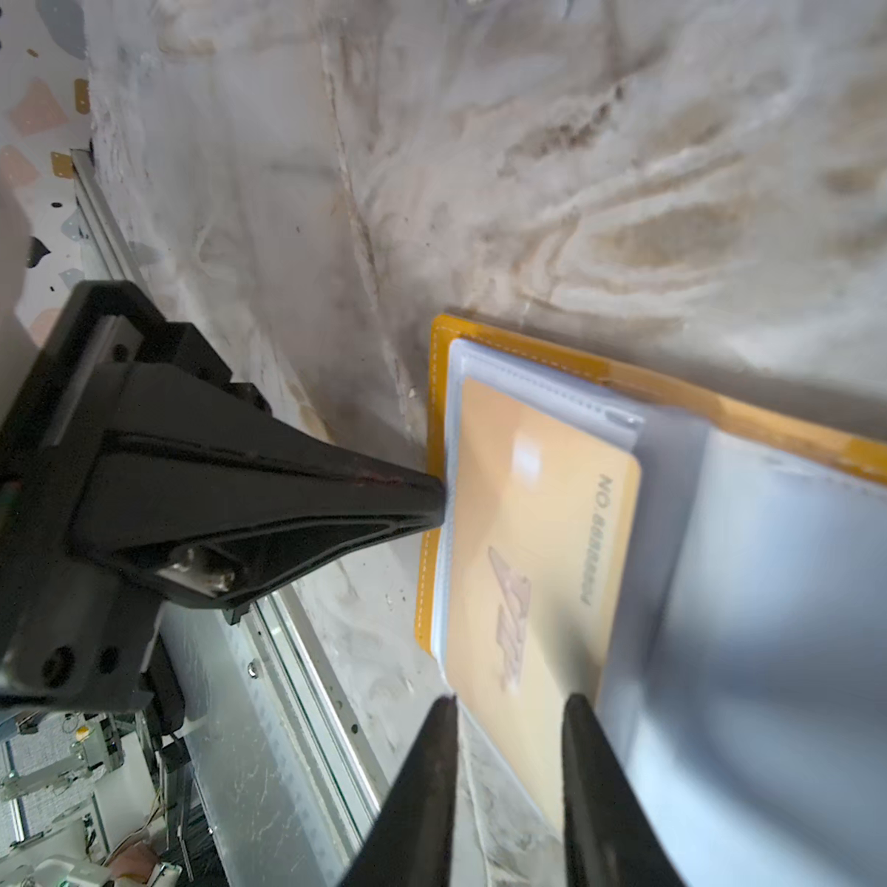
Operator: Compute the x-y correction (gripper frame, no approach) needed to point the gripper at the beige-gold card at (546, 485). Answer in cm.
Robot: 0.9 cm right; 3.4 cm up
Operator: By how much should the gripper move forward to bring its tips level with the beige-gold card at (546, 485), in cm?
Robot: about 2.4 cm
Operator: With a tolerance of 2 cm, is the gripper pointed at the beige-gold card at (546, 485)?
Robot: no
